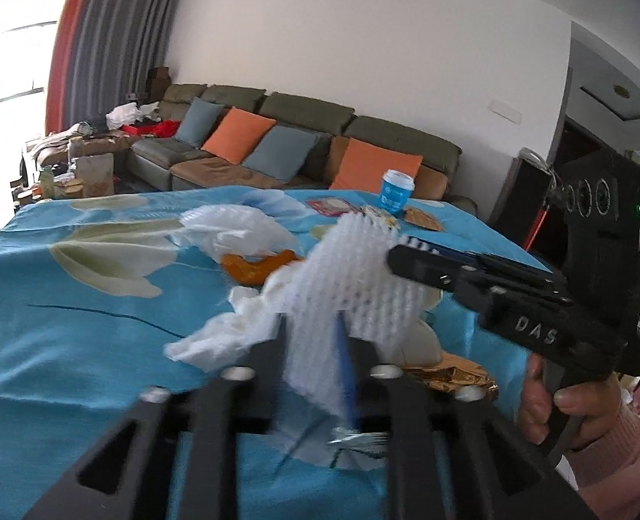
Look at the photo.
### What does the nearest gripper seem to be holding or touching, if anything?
The bumpy white wrap

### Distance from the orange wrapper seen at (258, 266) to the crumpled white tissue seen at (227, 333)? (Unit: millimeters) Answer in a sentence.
Taking depth into account, the crumpled white tissue seen at (227, 333) and the orange wrapper seen at (258, 266) are 87 mm apart.

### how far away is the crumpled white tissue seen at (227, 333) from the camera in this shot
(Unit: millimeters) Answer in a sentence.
The crumpled white tissue seen at (227, 333) appears at a camera distance of 155 mm.

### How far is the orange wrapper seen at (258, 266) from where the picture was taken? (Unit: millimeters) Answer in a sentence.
The scene depth at the orange wrapper seen at (258, 266) is 233 mm.

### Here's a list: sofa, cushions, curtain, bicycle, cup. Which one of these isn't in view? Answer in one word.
Bicycle

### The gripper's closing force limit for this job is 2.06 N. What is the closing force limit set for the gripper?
2.06 N

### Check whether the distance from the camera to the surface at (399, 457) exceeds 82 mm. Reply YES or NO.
NO

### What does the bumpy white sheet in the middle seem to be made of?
Bubble wrap plastic

